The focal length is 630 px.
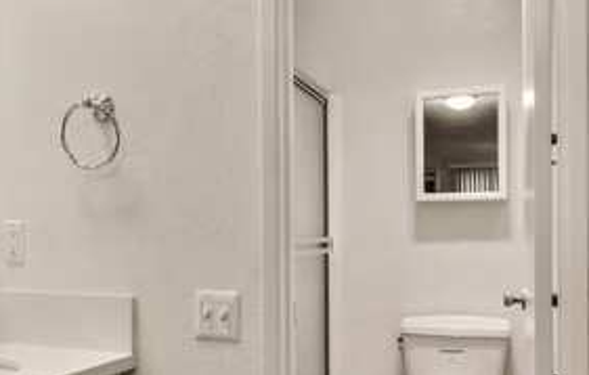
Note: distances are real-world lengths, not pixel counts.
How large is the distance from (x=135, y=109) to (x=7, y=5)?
52cm

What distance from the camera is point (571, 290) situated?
1.24m

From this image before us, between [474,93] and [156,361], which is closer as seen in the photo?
[156,361]

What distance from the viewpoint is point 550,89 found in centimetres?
153

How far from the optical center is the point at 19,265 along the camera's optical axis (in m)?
1.68

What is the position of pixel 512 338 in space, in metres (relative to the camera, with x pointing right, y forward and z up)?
(0.93, 2.73, -0.66)

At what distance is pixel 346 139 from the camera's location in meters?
3.09

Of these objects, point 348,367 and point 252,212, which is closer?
point 252,212

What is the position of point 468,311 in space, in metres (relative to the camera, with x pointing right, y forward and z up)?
(0.78, 2.87, -0.57)

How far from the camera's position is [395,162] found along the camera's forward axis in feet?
9.94

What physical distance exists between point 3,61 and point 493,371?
2.18m

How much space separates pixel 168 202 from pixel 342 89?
174cm

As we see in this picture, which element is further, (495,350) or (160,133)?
(495,350)

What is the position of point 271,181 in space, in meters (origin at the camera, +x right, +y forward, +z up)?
(-0.06, 1.49, 0.01)

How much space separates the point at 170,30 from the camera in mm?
1605

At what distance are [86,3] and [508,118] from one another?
6.30 feet

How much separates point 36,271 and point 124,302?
0.30 meters

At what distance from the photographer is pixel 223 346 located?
4.86ft

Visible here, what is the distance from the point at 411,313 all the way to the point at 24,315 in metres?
1.84

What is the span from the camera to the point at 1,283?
5.55 feet

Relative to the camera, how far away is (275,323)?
1.46 meters
